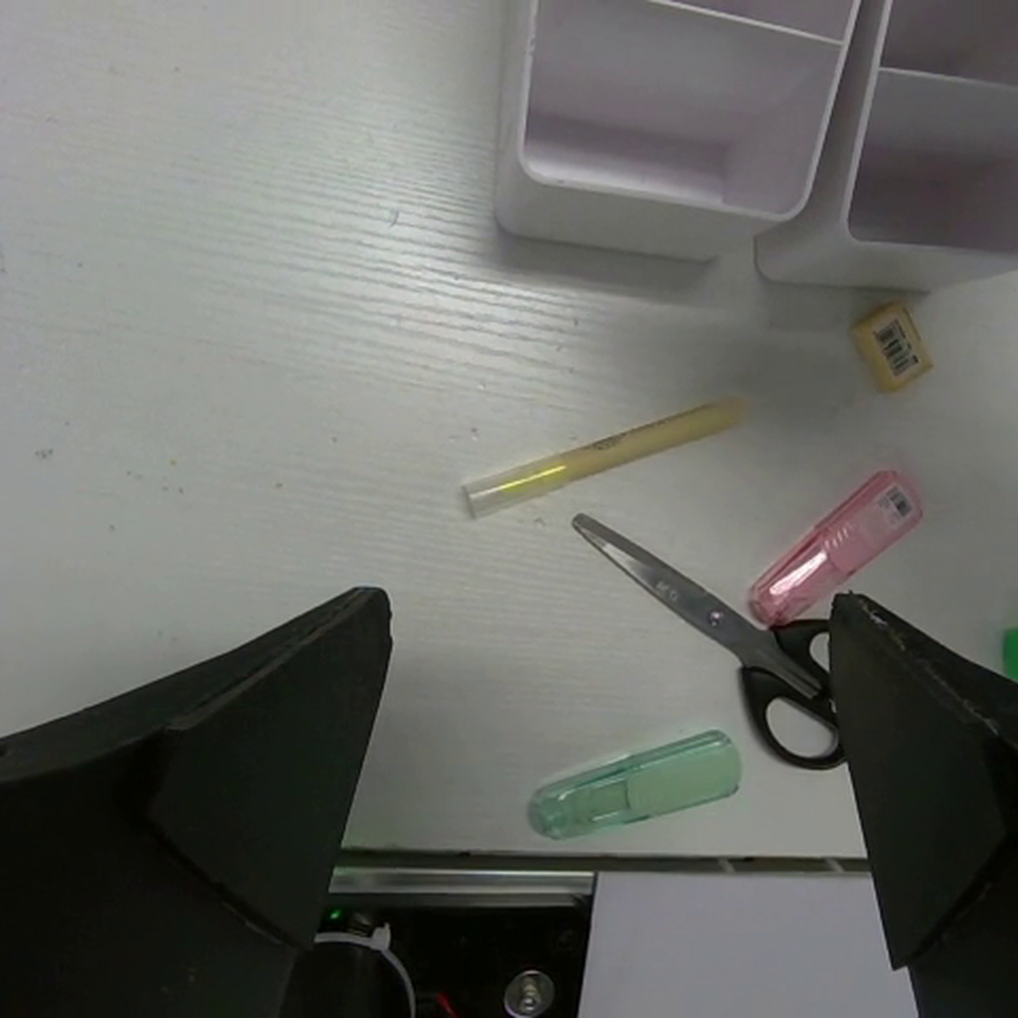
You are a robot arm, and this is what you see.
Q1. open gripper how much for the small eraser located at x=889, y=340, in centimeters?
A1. 2.4 centimeters

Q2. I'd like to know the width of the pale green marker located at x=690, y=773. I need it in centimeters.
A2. 2.6 centimeters

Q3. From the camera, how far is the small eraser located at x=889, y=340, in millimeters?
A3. 348 millimeters

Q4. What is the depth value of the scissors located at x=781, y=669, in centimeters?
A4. 35.5 centimeters

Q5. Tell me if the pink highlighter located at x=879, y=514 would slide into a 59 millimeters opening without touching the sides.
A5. yes

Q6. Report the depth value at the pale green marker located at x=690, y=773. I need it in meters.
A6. 0.340 meters

